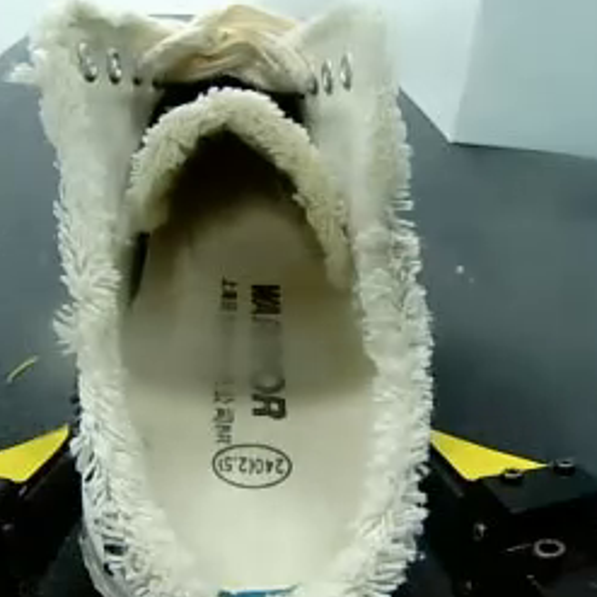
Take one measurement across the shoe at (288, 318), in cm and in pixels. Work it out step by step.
Real span ≈ 7.0 cm
Endpoints: (71, 349), (423, 299)
Span in the image = sqrt((423 - 71)^2 + (349 - 299)^2) = 356 px
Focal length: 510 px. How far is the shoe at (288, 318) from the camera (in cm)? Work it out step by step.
Distance from the camera = focal length * real span / span in the image = 510 * 7.0 / 356 = 10.0 cm
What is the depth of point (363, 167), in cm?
10.8
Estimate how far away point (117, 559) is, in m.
0.074
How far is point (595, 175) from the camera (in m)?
0.298
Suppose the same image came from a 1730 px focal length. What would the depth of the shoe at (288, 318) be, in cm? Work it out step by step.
Distance from the camera = focal length * real span / span in the image = 1730 * 7.0 / 356 = 34.0 cm
